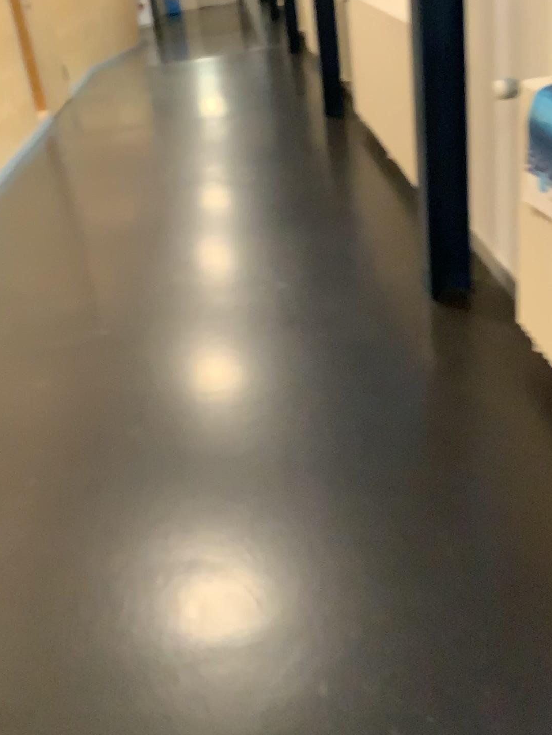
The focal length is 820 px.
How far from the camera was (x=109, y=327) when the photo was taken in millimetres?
3209

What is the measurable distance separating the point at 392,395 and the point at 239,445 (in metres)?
0.50

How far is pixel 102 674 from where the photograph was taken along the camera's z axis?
172 cm

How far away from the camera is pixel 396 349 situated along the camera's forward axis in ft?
9.04

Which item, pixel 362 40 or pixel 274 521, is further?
pixel 362 40

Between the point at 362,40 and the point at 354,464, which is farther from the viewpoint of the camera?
the point at 362,40

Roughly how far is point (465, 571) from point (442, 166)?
4.99 feet

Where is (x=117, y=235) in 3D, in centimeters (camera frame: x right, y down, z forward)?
(-82, -68, 417)

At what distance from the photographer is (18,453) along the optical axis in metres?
2.50

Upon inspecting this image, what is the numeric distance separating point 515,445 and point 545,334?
0.41m

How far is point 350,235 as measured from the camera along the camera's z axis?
3.72 meters

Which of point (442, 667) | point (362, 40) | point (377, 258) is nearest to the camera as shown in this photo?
point (442, 667)

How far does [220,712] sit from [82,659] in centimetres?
34

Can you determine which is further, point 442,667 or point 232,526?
point 232,526

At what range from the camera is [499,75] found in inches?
103

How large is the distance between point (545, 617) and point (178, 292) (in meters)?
2.11

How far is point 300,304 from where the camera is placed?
125 inches

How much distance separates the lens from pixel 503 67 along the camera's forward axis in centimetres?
261

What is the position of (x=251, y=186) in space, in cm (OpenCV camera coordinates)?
(-14, -103, 459)

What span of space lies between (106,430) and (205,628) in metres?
0.91

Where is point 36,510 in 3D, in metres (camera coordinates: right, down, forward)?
(-0.65, 0.39, 2.24)

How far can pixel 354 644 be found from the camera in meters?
1.72

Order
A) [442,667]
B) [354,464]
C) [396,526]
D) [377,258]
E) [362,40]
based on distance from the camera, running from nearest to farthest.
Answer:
1. [442,667]
2. [396,526]
3. [354,464]
4. [377,258]
5. [362,40]
